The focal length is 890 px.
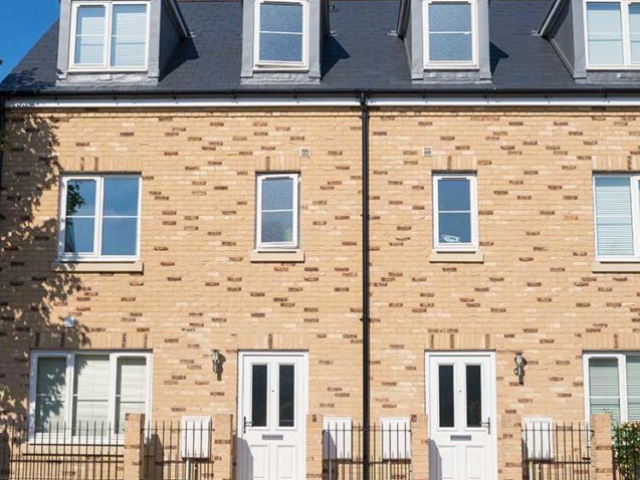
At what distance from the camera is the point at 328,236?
1488cm

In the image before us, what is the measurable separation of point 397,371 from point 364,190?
3.09 m

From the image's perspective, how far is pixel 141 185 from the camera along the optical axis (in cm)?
1521

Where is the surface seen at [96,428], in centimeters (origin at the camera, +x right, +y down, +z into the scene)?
(-365, 309, 1450)

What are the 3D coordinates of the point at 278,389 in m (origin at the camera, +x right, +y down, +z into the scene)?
(-0.68, 2.44, 14.50)

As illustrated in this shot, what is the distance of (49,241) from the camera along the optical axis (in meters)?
15.1

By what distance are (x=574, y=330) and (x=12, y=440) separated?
9.38 meters

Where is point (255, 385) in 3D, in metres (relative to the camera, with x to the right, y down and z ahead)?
(-1.06, 2.39, 14.55)

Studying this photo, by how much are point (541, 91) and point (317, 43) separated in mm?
3993

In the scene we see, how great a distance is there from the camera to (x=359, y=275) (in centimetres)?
1476

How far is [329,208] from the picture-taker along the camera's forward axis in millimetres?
14983

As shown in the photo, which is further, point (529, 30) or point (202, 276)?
point (529, 30)

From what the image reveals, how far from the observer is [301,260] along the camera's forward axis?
48.5 ft

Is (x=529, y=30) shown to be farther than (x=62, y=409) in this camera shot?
Yes

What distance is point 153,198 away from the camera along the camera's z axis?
595 inches

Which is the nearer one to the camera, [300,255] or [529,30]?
[300,255]

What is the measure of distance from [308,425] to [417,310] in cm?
273

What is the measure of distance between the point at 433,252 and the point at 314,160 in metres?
2.56

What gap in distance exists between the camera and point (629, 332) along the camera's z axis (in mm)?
14545

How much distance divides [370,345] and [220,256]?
2.92m

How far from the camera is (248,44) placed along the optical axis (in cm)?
1588
